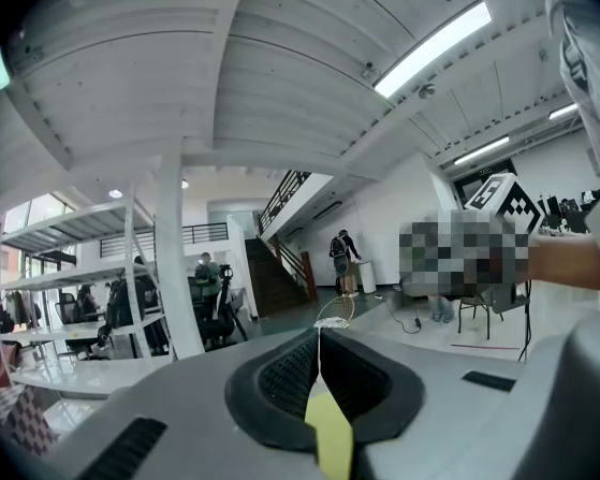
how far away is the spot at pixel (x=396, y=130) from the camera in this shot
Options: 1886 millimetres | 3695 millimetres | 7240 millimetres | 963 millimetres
1886 millimetres
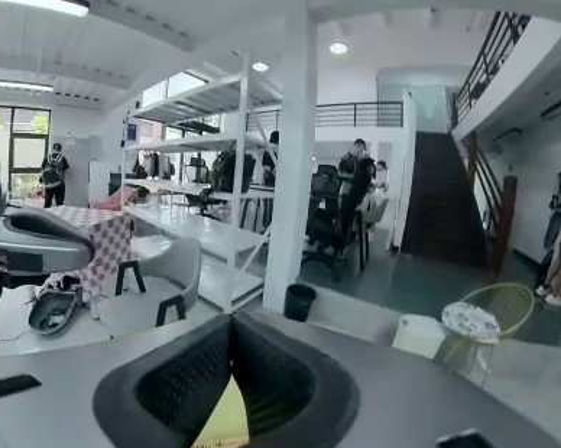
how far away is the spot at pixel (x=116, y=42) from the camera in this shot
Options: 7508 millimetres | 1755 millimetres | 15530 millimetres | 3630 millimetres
1755 millimetres
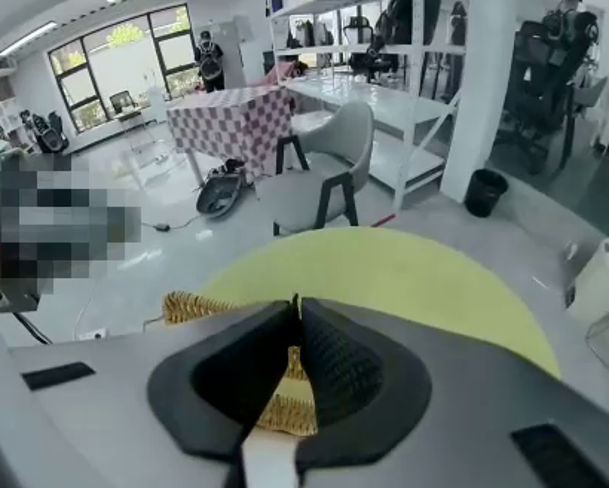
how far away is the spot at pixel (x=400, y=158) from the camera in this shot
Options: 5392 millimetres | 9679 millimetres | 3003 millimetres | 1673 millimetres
1673 millimetres
